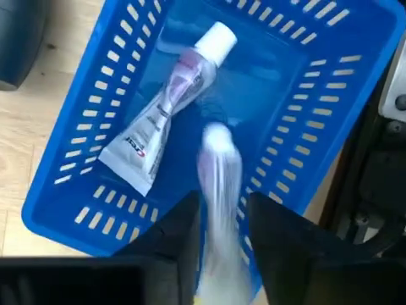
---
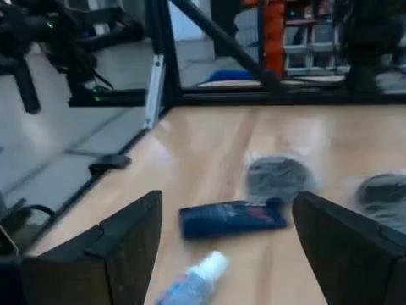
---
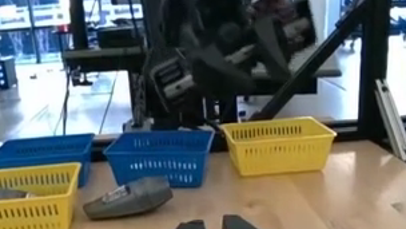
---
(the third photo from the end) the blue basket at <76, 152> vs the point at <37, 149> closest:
The blue basket at <76, 152>.
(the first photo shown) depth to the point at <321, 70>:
15.8cm.
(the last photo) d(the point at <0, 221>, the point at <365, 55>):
62.1cm.
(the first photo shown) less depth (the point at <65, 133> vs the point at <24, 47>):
The point at <65, 133>.
